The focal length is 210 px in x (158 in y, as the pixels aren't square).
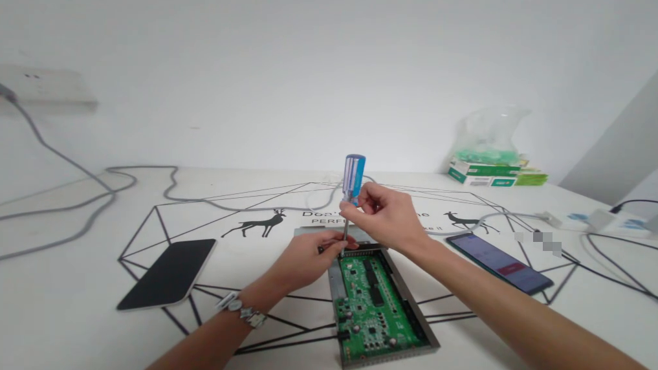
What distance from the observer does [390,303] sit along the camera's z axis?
0.257 m

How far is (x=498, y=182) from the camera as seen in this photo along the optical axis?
692mm

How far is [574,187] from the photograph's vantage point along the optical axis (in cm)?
74.8

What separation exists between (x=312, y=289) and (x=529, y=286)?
328 millimetres

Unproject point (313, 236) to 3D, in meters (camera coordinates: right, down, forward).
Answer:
(-0.020, 0.092, 0.279)

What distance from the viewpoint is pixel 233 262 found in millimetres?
350

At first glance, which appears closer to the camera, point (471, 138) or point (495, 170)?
point (495, 170)

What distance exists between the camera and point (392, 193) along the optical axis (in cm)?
23.9

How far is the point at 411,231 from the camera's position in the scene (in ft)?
0.734

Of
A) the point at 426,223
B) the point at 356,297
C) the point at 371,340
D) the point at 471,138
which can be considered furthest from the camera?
the point at 471,138

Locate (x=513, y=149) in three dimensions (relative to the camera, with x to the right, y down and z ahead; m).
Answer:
(0.632, -0.163, 0.673)

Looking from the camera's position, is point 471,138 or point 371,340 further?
point 471,138

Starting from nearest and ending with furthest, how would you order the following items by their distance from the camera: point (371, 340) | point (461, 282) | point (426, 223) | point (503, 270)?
1. point (461, 282)
2. point (371, 340)
3. point (503, 270)
4. point (426, 223)

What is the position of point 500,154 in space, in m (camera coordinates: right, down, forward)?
(0.588, -0.139, 0.675)

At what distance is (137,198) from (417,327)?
0.718 metres

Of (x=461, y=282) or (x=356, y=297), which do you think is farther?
(x=356, y=297)

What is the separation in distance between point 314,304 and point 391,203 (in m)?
0.207

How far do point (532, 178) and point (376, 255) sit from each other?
77.7 centimetres

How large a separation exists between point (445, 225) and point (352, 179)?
355 mm

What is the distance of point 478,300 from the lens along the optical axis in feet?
0.601

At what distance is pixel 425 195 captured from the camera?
0.635 m

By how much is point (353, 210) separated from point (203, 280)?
10.54 inches

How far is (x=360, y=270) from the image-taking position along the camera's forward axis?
1.041 ft
